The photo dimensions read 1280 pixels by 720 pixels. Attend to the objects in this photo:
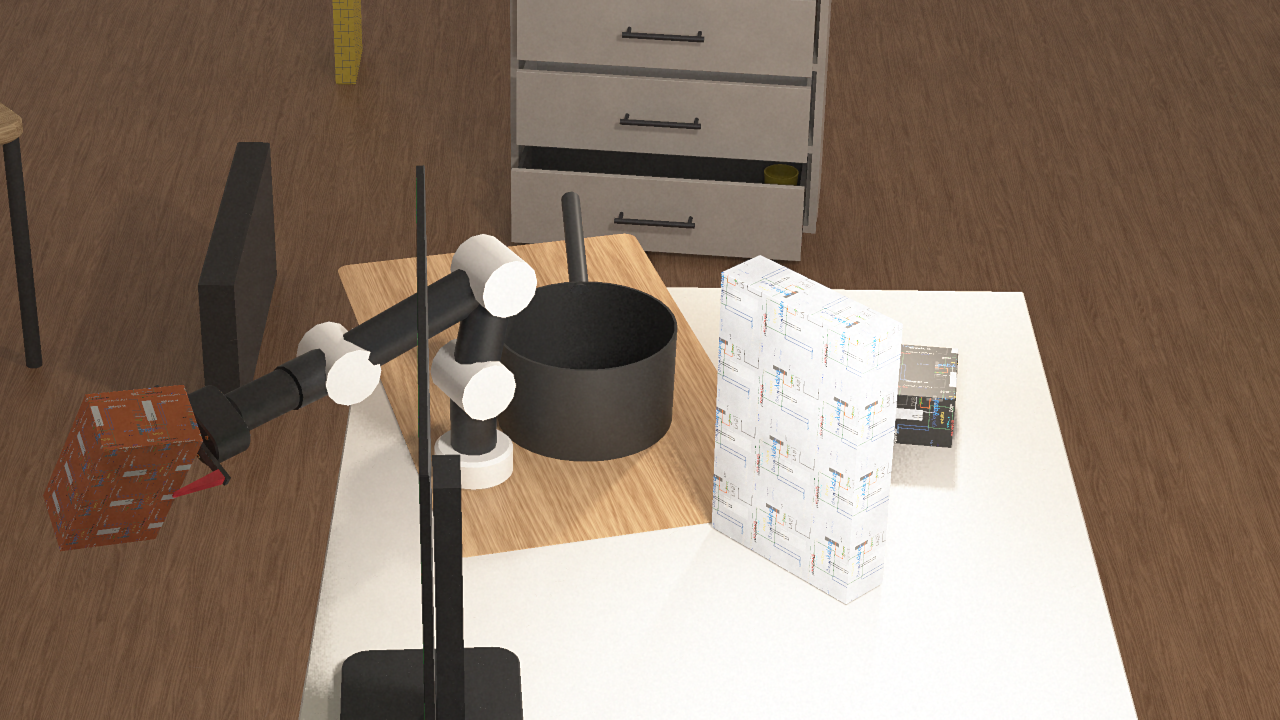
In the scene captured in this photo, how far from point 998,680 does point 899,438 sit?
43.3cm

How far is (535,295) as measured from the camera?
3.043 metres

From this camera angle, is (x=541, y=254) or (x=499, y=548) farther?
(x=541, y=254)

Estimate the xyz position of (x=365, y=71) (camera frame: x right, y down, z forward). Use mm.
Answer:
(-582, -612, 5792)

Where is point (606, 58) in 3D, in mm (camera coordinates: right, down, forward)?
(-61, -550, 4978)

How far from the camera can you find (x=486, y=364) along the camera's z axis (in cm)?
283.2

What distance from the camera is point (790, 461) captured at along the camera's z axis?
271.1cm

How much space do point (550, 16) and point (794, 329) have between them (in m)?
2.404

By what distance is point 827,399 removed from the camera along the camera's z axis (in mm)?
2639

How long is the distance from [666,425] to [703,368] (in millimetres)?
150

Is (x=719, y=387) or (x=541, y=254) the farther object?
(x=541, y=254)

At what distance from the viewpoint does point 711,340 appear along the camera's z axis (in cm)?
318.4

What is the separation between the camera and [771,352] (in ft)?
8.780

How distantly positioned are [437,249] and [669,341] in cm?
220.0

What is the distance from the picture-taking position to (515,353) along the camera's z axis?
2916 mm

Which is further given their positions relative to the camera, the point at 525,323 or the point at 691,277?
the point at 691,277

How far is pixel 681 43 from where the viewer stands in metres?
4.948
